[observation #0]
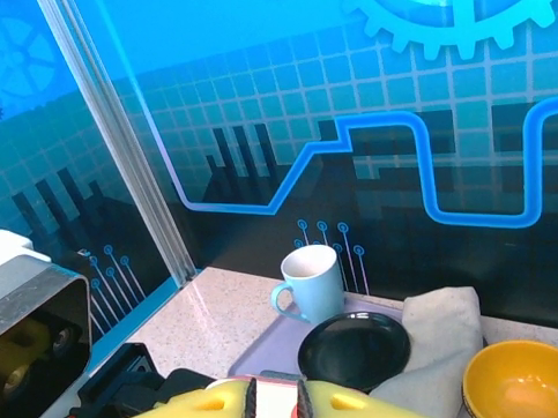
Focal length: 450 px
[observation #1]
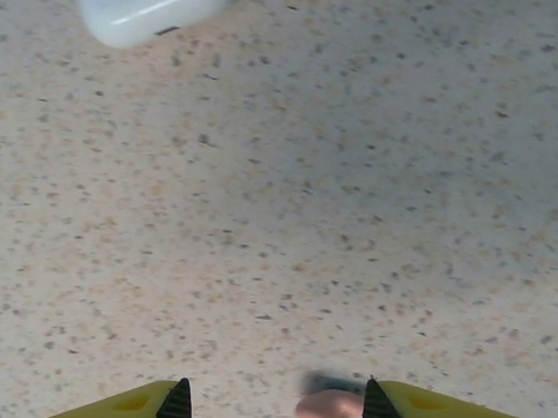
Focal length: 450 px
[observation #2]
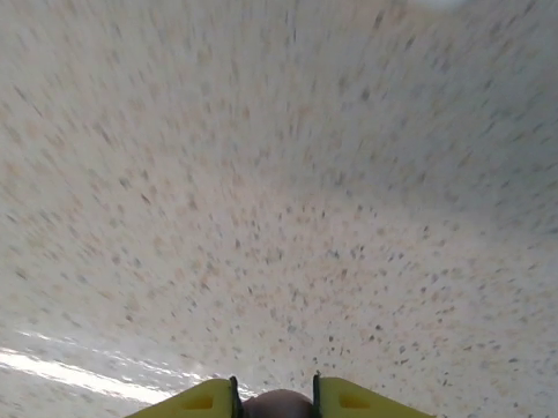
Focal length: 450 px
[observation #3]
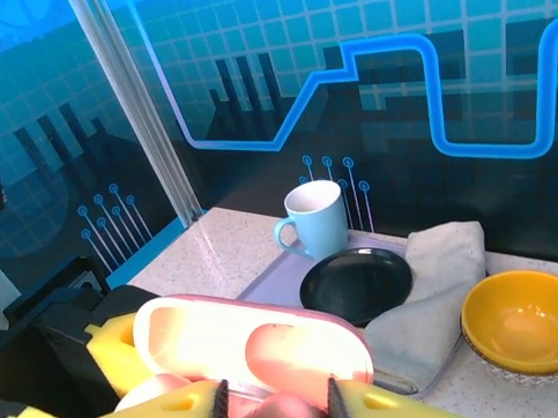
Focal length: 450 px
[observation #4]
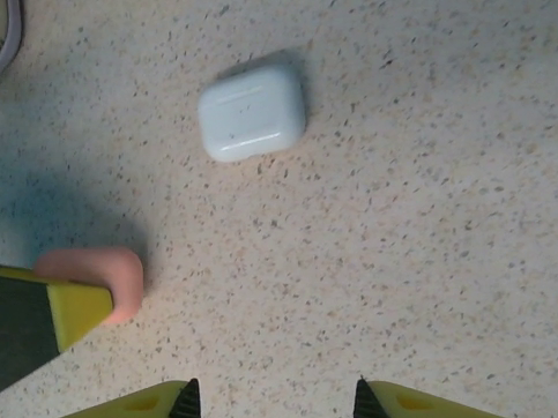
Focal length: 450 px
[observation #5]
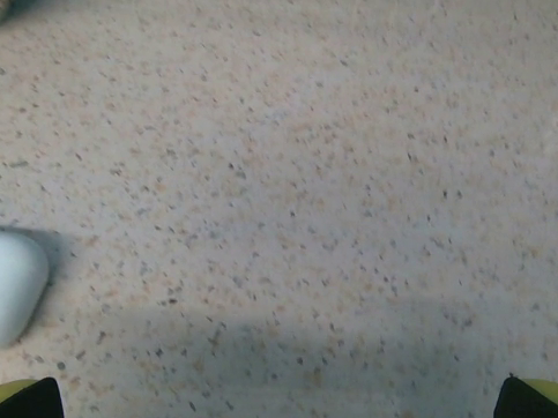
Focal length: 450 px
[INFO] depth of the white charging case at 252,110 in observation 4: 236 millimeters.
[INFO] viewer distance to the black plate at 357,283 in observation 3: 609 millimeters.
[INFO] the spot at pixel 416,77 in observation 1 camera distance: 148 millimeters.
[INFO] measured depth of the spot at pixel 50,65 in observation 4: 317 millimeters.
